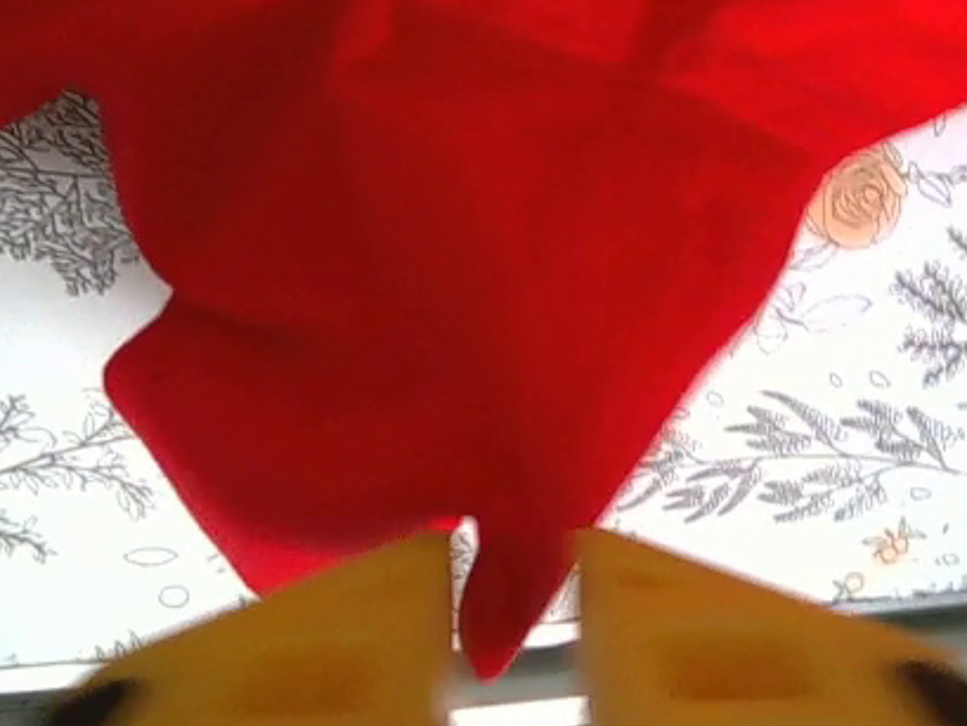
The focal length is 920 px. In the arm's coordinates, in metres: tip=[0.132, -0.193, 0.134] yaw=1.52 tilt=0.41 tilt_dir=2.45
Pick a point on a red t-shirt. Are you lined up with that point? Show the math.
Red t-shirt: at (445, 161)
Where the gripper would land: (383, 332)
Gap right in the picture ≈ 0.014 m
Gap up in the picture ≈ 0.037 m
Picture right, in the arm's axes = (cos(yaw), sin(yaw)) = (cos(1.52), sin(1.52)) = (0.051, 0.999)
Picture up, in the arm's axes = (-sin(yaw), cos(yaw)) = (-0.999, 0.051)
Move = gap right × picture right + gap up × picture up = 0.014 × (0.051, 0.999) + 0.037 × (-0.999, 0.051) = (-0.036, 0.016) m
Goal = tip + move = (0.132, -0.193) + (-0.036, 0.016) = (0.096, -0.177) m
Length of the move = √((-0.036)² + 0.016²) = 0.039 m
Lined up (within 0.02 m)? 0.039 ≥ 0.02, so no
